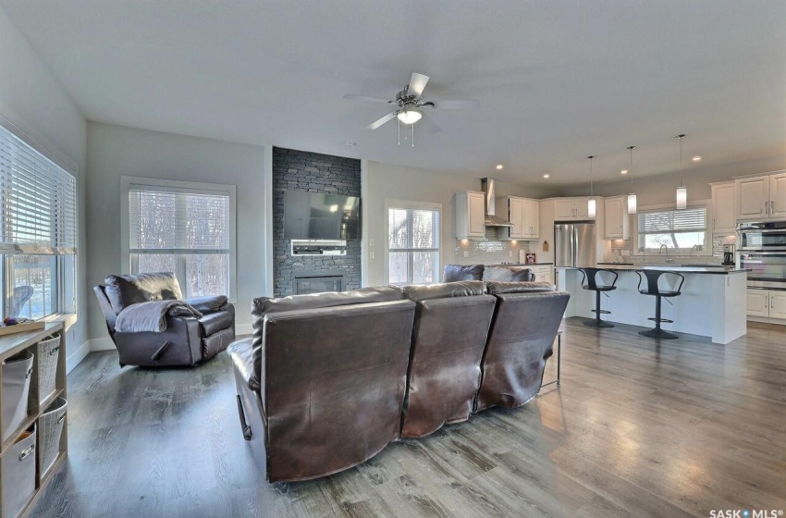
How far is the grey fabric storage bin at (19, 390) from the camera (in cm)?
155.8
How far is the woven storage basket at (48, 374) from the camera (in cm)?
188.6
